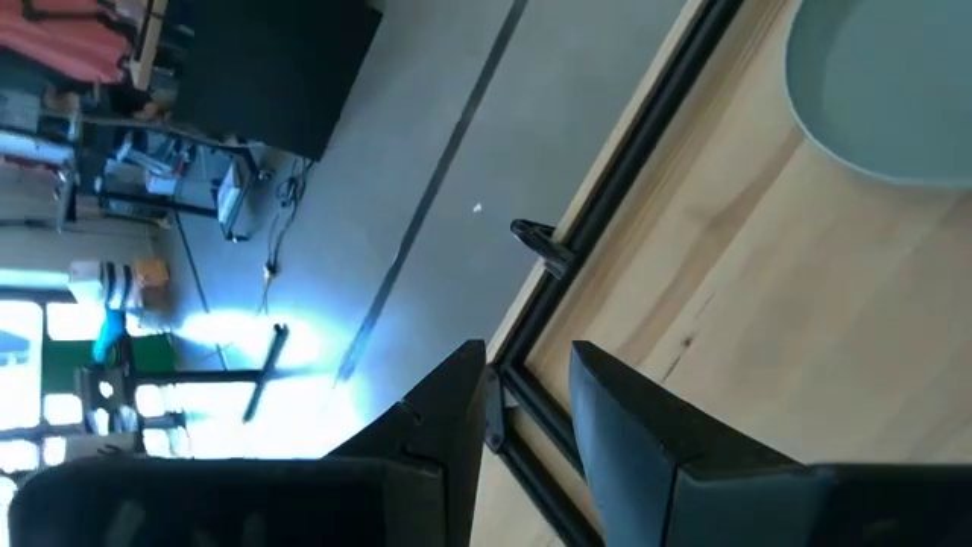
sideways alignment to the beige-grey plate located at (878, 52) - Right 22.9 centimeters.
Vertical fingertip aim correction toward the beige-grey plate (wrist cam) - Up.
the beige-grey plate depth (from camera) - 30.0 centimeters.
